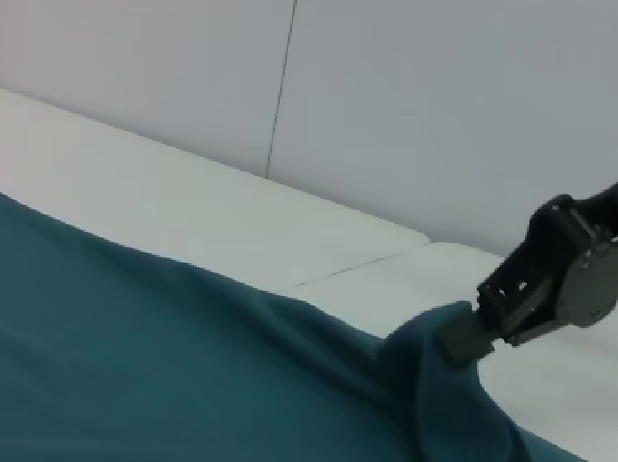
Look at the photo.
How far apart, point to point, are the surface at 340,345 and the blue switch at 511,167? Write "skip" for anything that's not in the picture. skip
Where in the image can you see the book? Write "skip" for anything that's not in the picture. skip
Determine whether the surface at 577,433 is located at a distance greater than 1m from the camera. no
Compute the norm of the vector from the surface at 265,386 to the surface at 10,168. around 0.420m
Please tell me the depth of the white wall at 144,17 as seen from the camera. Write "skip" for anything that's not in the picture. around 1.009m
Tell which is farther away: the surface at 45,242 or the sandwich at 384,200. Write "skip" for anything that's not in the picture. skip
